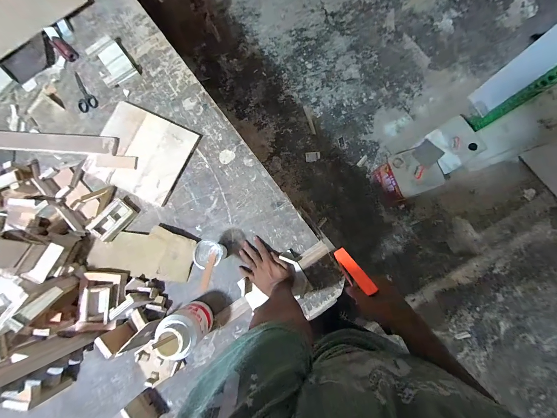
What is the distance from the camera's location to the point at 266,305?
0.417 meters

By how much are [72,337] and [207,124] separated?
0.726m

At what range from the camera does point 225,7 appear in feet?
5.933

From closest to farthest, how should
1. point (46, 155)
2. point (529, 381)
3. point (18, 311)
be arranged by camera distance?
point (18, 311) < point (46, 155) < point (529, 381)

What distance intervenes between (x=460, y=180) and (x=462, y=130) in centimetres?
30.8

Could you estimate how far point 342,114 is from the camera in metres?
1.594

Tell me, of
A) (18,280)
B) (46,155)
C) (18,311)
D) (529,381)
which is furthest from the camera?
(529,381)

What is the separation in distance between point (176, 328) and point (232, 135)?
1.741 ft

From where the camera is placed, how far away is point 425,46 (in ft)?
5.502

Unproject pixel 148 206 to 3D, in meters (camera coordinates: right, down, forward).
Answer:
(-0.383, -0.008, 0.703)

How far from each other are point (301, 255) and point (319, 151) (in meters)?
1.058

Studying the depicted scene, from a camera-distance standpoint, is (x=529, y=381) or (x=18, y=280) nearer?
(x=18, y=280)

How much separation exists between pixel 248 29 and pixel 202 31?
13.72 inches

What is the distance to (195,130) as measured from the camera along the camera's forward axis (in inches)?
28.56

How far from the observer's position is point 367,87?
1620mm

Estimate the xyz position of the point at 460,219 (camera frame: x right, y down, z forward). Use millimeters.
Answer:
(1154, 66, 1509)

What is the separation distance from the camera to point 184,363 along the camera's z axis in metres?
0.644

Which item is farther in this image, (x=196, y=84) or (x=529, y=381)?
(x=529, y=381)

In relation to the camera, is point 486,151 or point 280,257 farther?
point 486,151

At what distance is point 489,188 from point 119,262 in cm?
194.9

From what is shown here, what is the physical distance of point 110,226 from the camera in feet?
2.228

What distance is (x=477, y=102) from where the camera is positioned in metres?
1.679

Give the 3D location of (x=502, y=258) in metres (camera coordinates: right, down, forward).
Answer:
(1.356, 0.302, 1.436)
